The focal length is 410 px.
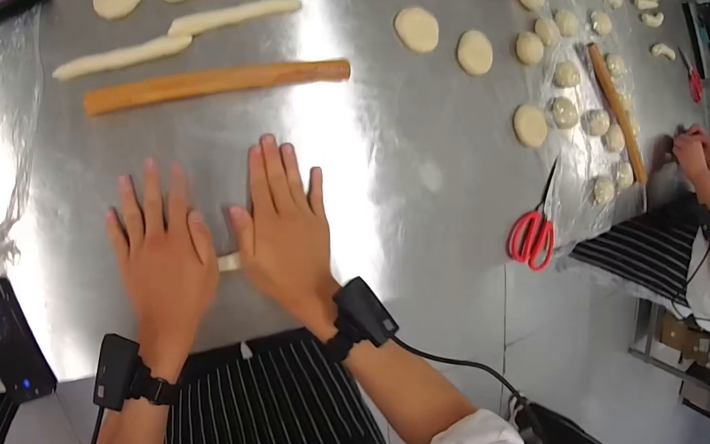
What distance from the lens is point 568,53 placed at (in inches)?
24.12

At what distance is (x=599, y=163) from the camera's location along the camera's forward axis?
66.3cm

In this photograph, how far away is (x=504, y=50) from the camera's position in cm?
56.3

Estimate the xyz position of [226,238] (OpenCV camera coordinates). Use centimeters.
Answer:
(-14.4, 1.8, 44.6)

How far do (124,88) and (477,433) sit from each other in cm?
50.9

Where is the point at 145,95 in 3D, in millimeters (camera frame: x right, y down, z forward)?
(-224, -144, 393)

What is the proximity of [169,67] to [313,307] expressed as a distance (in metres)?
0.325

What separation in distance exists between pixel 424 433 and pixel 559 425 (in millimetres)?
1642

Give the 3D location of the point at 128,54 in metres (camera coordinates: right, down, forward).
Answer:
(-0.244, -0.193, 0.378)

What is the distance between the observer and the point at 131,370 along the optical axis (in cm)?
31.7

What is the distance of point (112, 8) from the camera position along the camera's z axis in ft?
1.192

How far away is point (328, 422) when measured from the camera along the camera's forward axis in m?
0.630

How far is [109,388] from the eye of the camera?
29.9 cm

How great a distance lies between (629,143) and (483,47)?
0.413 metres

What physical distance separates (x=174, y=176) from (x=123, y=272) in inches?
4.69

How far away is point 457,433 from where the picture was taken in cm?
35.1

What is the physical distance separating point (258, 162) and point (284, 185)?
0.131ft

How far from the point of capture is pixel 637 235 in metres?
0.843
